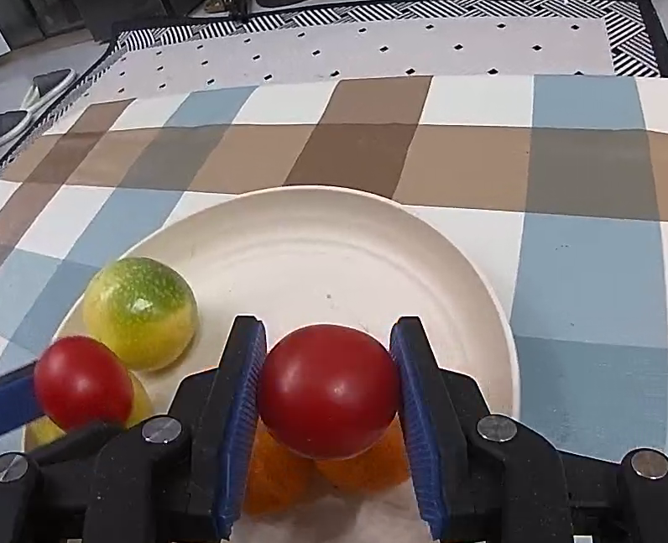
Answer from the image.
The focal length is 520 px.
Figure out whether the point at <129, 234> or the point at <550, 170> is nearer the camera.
the point at <550, 170>
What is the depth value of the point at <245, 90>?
40.6 cm
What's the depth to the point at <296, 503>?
18.8 cm
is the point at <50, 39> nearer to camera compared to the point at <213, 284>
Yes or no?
no
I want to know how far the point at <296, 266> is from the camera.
25.9 cm
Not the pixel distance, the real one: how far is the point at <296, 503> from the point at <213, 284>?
12.5 cm
